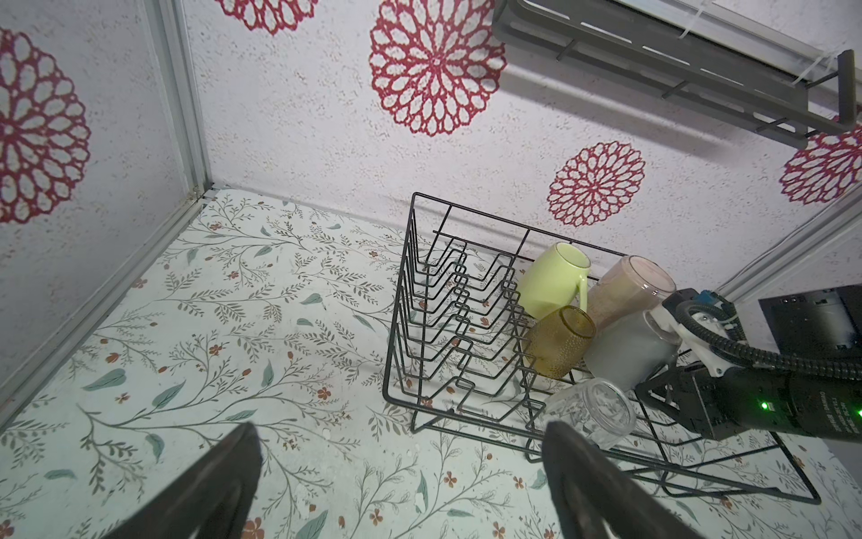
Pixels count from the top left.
To set a sponge in the opposite half of the image from the amber tumbler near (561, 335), should the robot put it in the right or left half?
Left.

When the amber tumbler is dragged toward the photo's centre, which side of it leads, left or right?
Left.

